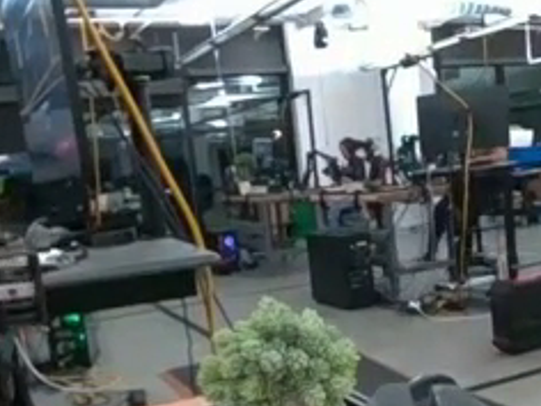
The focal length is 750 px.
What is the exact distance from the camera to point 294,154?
5524 millimetres

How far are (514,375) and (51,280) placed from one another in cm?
270.0

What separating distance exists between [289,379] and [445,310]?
4110 millimetres

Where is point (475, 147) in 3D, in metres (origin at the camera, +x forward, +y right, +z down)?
(4.723, 1.328, -0.355)

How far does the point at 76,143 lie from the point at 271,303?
0.650 metres

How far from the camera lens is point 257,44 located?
5.560 m

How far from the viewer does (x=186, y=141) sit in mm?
5290

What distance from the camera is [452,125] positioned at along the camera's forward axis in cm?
486.9

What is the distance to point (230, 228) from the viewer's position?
541.4cm

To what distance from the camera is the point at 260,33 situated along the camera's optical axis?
18.275 ft

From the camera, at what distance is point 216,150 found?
546.7 centimetres

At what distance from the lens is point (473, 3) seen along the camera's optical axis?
548.8 cm

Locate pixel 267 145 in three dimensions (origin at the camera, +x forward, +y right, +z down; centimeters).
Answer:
(552.1, -0.6, -40.6)

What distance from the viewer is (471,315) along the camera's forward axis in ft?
14.763

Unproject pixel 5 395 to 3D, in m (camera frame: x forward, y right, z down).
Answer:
(0.695, -0.239, 0.177)

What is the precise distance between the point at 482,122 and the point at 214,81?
1.928 metres
